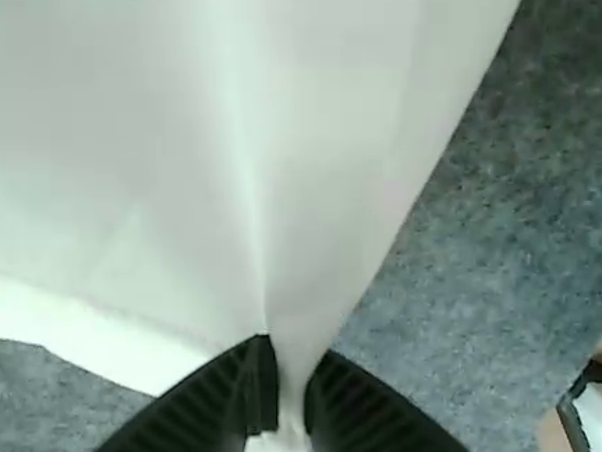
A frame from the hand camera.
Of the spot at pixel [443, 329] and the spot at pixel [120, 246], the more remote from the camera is the spot at pixel [443, 329].
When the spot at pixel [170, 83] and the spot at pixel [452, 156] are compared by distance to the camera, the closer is the spot at pixel [170, 83].
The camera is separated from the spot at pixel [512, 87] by 15.1 cm.
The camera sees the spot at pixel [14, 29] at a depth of 11.1 cm.
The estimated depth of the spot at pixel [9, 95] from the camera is 11.6 cm.
